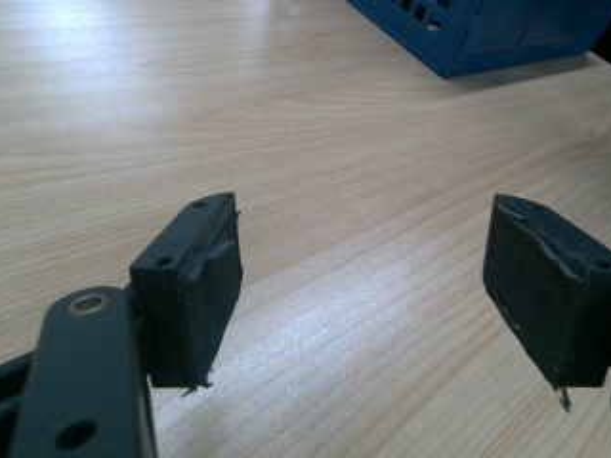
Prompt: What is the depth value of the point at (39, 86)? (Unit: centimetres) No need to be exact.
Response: About 22 centimetres from the camera.

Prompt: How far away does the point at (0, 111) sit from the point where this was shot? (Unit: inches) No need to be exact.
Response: Around 8 inches.

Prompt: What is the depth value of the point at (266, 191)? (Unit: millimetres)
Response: It's roughly 203 millimetres from the lens.

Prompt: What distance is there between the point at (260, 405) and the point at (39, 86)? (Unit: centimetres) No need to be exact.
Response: The distance is about 19 centimetres.

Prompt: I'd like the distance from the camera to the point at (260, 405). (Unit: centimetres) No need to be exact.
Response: Close to 14 centimetres.

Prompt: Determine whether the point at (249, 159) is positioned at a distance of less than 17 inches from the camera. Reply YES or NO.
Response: YES

